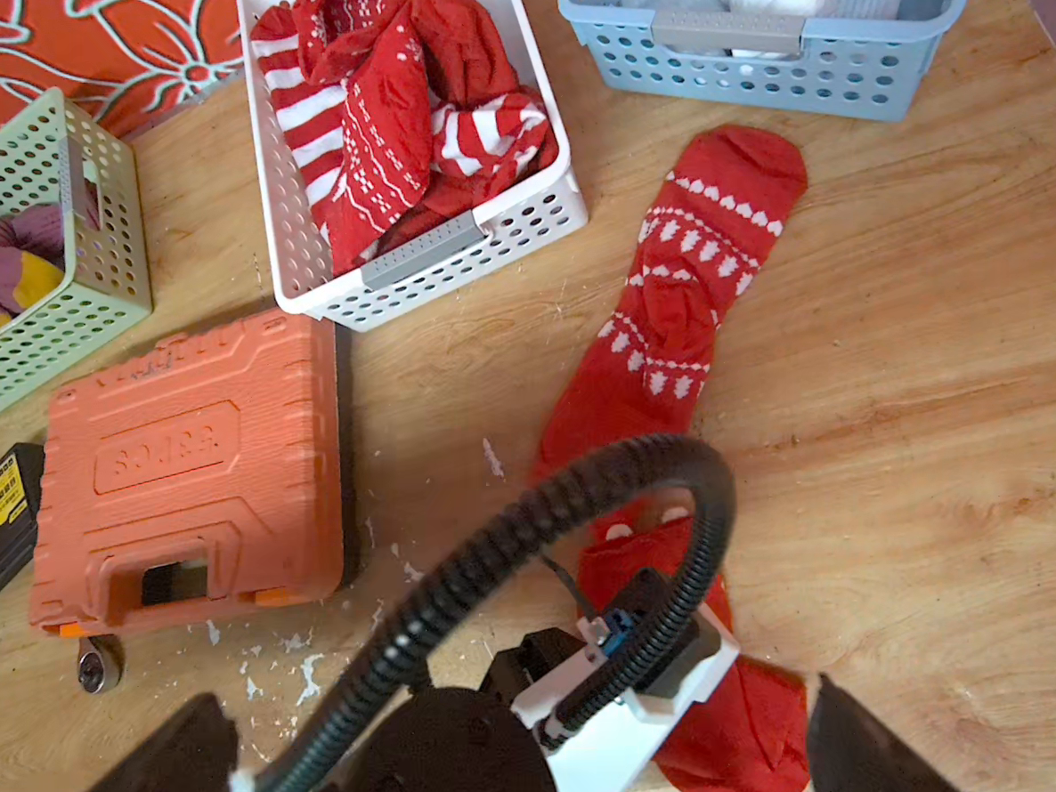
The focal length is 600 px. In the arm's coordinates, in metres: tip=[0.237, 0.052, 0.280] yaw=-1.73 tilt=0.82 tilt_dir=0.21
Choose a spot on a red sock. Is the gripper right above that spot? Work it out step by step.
Red sock: pixel (732, 755)
Going straight down, the gripper lands at: (696, 616)
Gap right in the image ≈ 0.013 m
Gap up in the image ≈ -0.063 m
Image right, in the arm's axes = (cos(yaw), sin(yaw)) = (cos(-1.73), sin(-1.73)) = (-0.159, -0.987)
Image up, in the arm's axes = (-sin(yaw), cos(yaw)) = (0.987, -0.159)
Move = gap right × image right + gap up × image up = 0.013 × (-0.159, -0.987) + (-0.063) × (0.987, -0.159) = (-0.064, -0.003) m
Target = tip + move = (0.237, 0.052) + (-0.064, -0.003) = (0.173, 0.049) m
Distance to move = √((-0.064)² + (-0.003)²) = 0.064 m
Lined up (within 0.02 m)? 0.064 ≥ 0.02, so no
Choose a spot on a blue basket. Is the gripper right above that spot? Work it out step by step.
Blue basket: pixel (856, 65)
Going straight down, the gripper lands at: (696, 616)
Gap right in the image ≈ 0.109 m
Gap up in the image ≈ 0.266 m
Image right, in the arm's axes = (cos(yaw), sin(yaw)) = (cos(-1.73), sin(-1.73)) = (-0.159, -0.987)
Image up, in the arm's axes = (-sin(yaw), cos(yaw)) = (0.987, -0.159)
Move = gap right × image right + gap up × image up = 0.109 × (-0.159, -0.987) + 0.266 × (0.987, -0.159) = (0.245, -0.150) m
Target = tip + move = (0.237, 0.052) + (0.245, -0.150) = (0.482, -0.098) m
Distance to move = √(0.245² + (-0.150)²) = 0.287 m
Lined up (within 0.02 m)? 0.287 ≥ 0.02, so no
